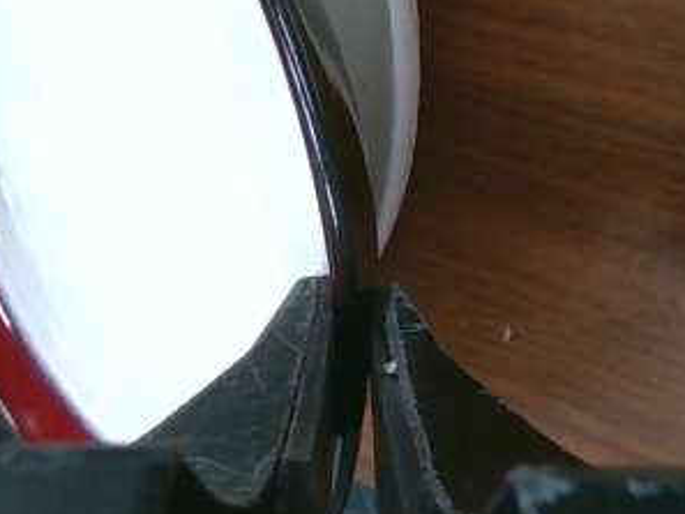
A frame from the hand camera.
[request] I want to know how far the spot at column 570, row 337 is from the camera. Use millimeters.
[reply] That's 225 mm.
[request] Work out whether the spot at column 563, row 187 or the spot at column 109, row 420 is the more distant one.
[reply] That's the spot at column 109, row 420.
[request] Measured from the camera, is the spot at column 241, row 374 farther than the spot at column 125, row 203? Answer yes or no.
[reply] No
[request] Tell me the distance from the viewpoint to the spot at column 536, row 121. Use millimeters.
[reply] Somewhere near 212 mm.
